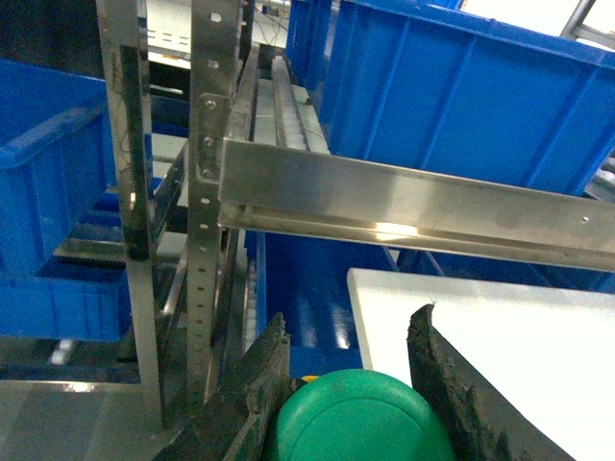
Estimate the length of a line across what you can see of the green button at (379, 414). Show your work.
True size ≈ 3.1 cm
Endpoints: (278, 414), (435, 414)
Size in the image = 435 - 278 = 157 px
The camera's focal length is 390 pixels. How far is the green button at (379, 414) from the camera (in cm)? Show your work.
Distance = focal length · true size / size in the image = 390 · 3.1 / 157 = 7.7 cm
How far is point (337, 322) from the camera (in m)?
0.972
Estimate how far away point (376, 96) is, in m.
0.372
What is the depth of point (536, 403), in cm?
42.8
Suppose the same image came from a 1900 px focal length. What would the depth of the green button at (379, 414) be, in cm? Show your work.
Distance = focal length · true size / size in the image = 1900 · 3.1 / 157 = 37.5 cm
